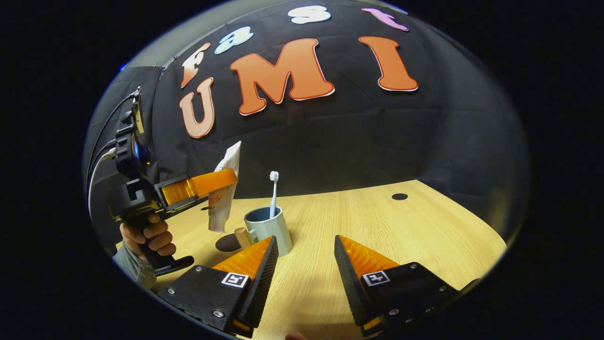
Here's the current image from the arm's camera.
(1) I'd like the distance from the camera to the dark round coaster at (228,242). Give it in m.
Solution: Around 0.301m.
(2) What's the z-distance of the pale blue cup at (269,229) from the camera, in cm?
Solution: Close to 22.8cm.
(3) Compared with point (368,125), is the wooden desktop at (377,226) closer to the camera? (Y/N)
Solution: Y
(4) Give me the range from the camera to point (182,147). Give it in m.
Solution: Roughly 0.642m.
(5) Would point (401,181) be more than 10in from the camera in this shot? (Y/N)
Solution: Y
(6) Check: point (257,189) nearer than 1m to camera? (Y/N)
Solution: Y
